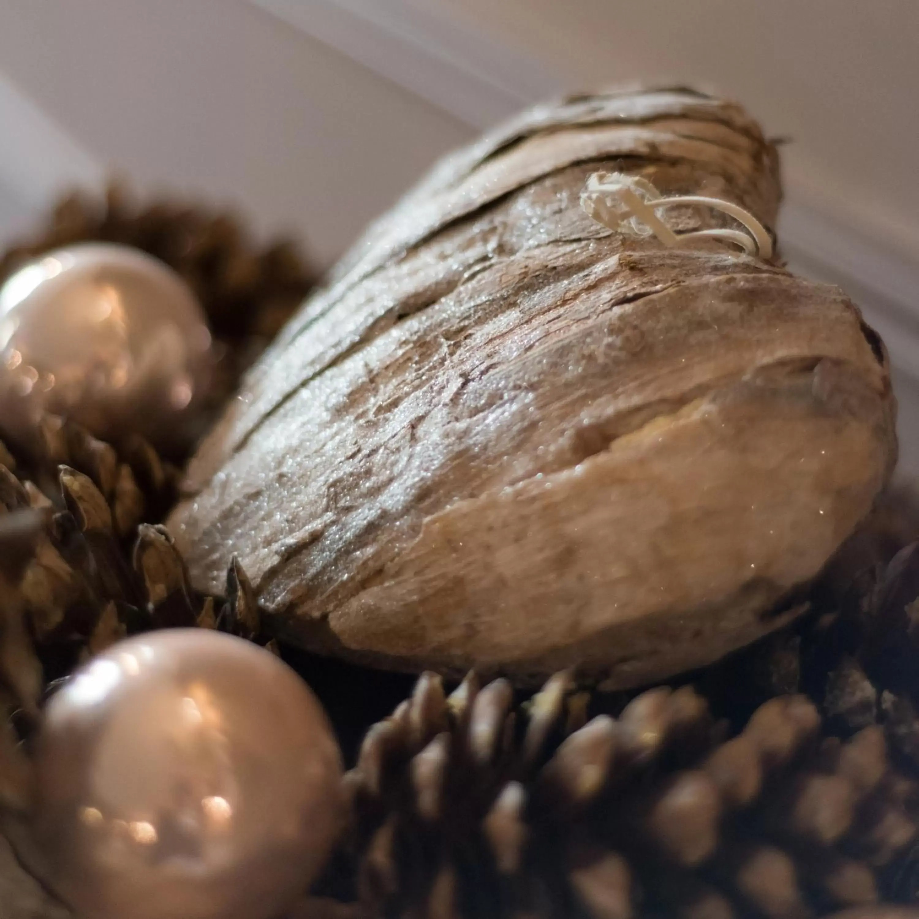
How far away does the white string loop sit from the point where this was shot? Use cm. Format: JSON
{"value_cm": 15.1}
